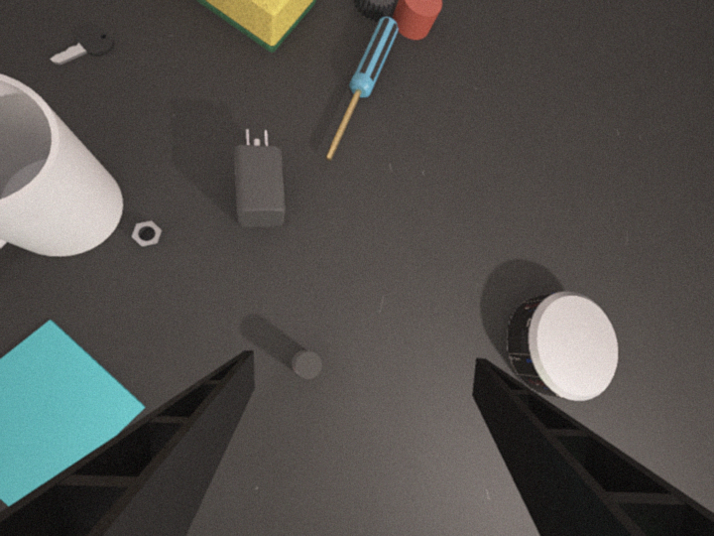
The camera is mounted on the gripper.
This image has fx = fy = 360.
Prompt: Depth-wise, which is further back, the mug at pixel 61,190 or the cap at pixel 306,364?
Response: The cap.

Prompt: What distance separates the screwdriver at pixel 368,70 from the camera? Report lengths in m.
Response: 0.302 meters.

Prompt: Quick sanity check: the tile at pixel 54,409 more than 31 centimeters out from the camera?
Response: No.

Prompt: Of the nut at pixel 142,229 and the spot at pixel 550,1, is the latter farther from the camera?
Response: Yes.

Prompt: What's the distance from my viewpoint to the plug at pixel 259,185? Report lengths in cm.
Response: 24.1 centimeters.

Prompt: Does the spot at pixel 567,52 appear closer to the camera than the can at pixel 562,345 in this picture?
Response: No.

